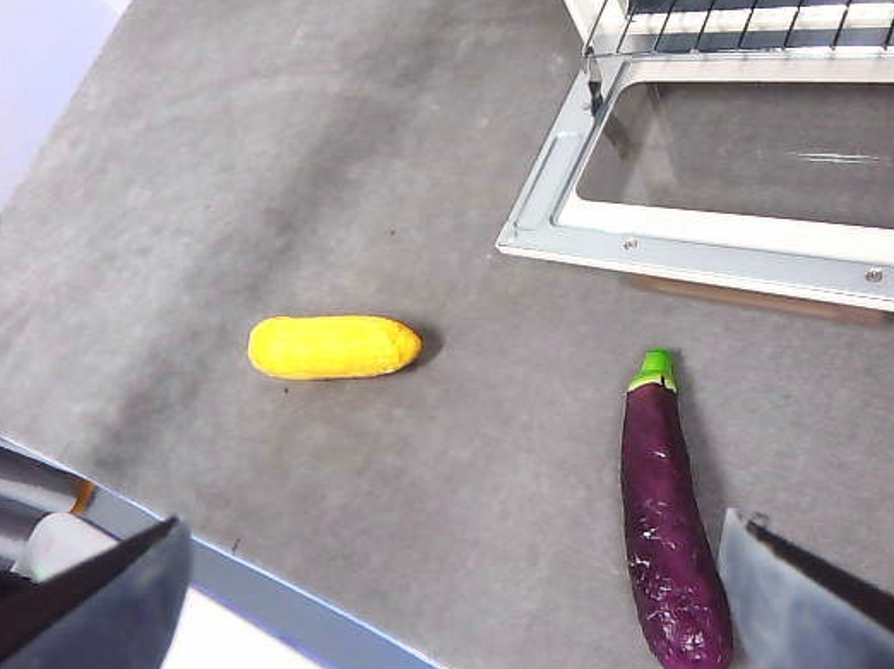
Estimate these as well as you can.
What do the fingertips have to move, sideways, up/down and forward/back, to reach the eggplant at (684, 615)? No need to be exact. right 9 cm, down 14 cm, forward 17 cm
